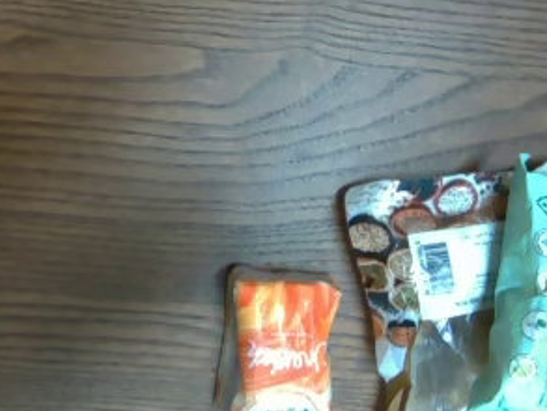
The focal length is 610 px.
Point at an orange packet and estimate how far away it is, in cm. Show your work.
Position in the image: (282, 301)
Edges: (223, 348), (328, 357)
Apparent size = √((328 - 223)² + (357 - 348)²) = 105 px
Physical size ≈ 4.8 cm
Distance from the camera = focal length × physical size / apparent size = 610 × 4.8 / 105 = 27.9 cm
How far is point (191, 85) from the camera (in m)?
0.287
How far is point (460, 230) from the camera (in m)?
0.278
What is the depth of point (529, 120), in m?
0.300
